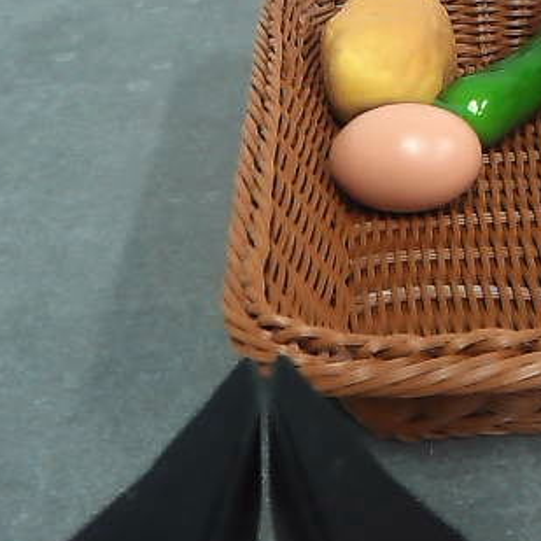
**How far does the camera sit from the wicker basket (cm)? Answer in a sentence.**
The wicker basket sits 19.1 centimeters from the camera.

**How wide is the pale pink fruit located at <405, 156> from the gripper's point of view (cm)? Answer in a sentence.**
The real width of the pale pink fruit located at <405, 156> is roughly 5.9 centimeters.

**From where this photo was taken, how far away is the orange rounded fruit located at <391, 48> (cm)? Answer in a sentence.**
The z-distance from the camera to the orange rounded fruit located at <391, 48> is 34.3 centimeters.

